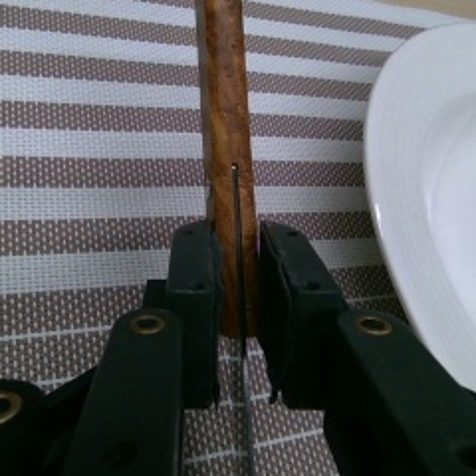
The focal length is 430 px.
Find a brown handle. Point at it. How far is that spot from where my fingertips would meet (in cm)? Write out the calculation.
Where the fingertips would meet: pixel (237, 266), depth ≈ 11.4 cm
Brown handle: pixel (227, 161), depth ≈ 9.5 cm
Forward = object depth − fingertip depth = 9.5 − 11.4 = -1.9 cm
Right of the fingertips ≈ -0.4 cm
Down from the fingertips ≈ -2.4 cm
Total distance = √(forward² + right² + down²) = √((-1.9)² + (-0.4)² + (-2.4)²) = 3.1 cm
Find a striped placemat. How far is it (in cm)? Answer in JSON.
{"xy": [68, 169], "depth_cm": 13.9}
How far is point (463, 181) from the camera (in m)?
0.18
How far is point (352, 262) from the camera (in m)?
0.16
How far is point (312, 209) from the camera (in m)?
0.16
